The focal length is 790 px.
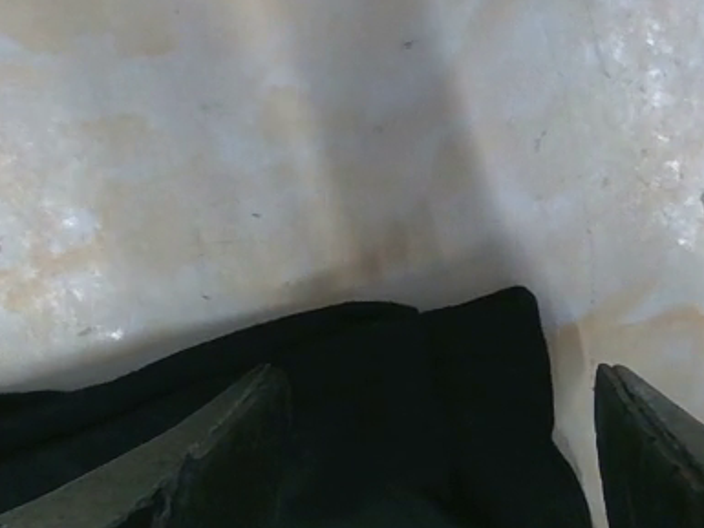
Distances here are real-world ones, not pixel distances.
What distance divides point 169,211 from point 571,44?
0.250 ft

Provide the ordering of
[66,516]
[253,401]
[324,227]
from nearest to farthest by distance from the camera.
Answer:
[66,516] < [253,401] < [324,227]

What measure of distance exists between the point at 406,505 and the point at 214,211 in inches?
2.85

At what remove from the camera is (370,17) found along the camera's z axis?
132 mm

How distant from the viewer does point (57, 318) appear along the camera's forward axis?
0.506 feet

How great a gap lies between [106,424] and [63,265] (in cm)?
3.2

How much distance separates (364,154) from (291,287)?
29mm

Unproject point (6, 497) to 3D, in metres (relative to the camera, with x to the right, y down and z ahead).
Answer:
(-0.066, 0.045, 0.159)

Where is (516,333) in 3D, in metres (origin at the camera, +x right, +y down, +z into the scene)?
(0.032, 0.014, 0.152)

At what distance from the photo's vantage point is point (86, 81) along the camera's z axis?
0.451 ft

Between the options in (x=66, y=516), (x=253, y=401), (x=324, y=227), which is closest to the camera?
(x=66, y=516)

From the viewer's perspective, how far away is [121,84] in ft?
0.45

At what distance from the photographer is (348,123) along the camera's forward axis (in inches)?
5.46

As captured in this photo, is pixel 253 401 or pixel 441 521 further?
pixel 441 521

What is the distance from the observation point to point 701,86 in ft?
0.44

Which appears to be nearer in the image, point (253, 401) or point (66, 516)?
point (66, 516)

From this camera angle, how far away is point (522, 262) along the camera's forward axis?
14.8cm

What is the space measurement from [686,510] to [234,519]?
63 mm

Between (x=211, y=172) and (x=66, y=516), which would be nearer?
(x=66, y=516)

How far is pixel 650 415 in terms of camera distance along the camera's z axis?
0.373ft

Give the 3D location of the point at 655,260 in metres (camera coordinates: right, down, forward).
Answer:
(0.059, -0.001, 0.147)

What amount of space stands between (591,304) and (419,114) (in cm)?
5.0

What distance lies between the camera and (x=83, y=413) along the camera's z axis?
15.7cm
